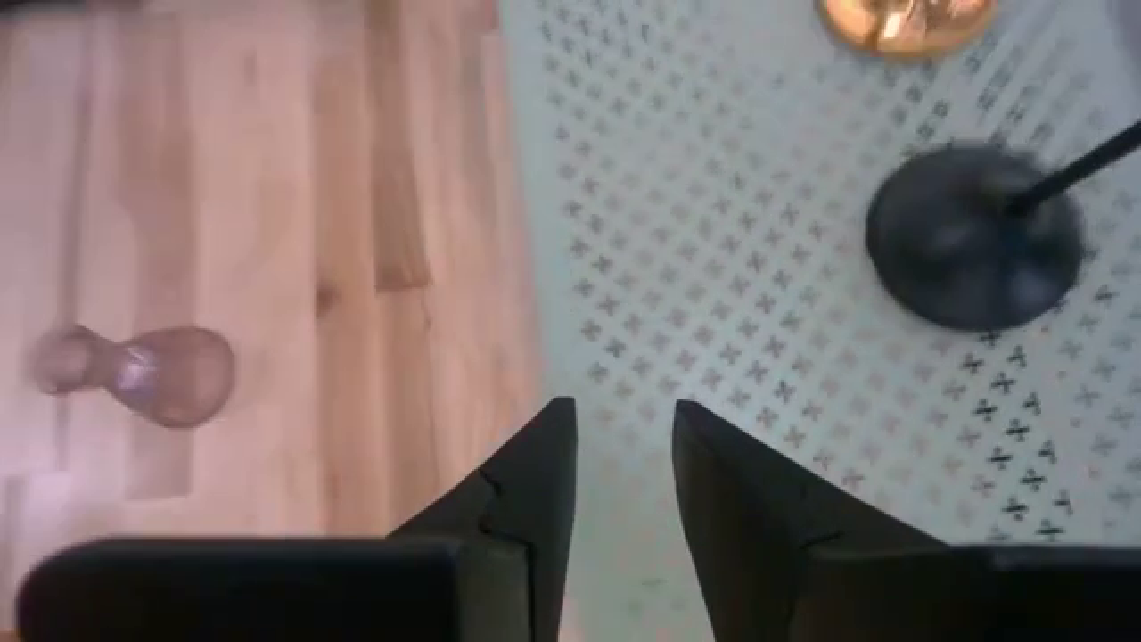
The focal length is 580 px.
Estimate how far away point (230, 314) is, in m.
0.393
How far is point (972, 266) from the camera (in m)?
0.188
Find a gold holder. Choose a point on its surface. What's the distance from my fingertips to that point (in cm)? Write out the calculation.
Where the fingertips would meet: pixel (627, 422), depth ≈ 10.9 cm
Gold holder: pixel (897, 27), depth ≈ 21.5 cm
Forward = object depth - fingertip depth = 21.5 - 10.9 = 10.6 cm
Right of the fingertips ≈ 11.2 cm
Down from the fingertips ≈ -12.9 cm
Straight-line distance = sqrt(forward^2 + right^2 + down^2) = sqrt(10.6^2 + 11.2^2 + (-12.9)^2) = 20.1 cm
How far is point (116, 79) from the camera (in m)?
0.443
